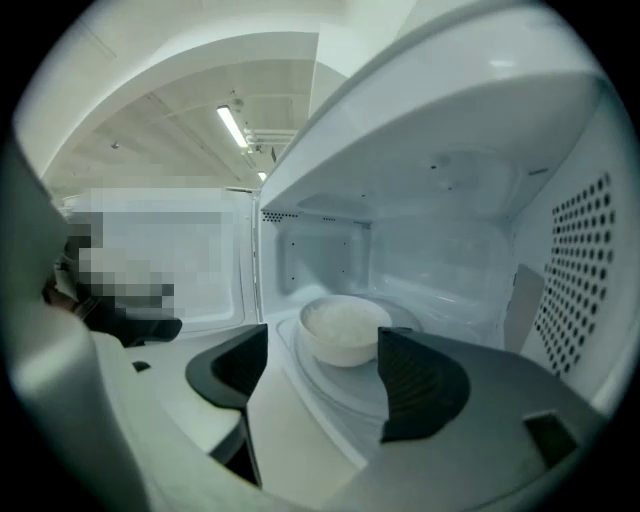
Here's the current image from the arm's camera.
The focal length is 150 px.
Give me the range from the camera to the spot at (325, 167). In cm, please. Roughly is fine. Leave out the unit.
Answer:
8
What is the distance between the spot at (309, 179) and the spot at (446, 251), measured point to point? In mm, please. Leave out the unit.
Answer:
265
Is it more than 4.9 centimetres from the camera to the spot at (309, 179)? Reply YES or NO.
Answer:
YES
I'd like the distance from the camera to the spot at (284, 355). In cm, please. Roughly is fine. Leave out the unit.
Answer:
16
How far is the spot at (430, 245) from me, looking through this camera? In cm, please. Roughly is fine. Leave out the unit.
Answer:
25
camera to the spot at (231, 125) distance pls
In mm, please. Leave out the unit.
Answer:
1729
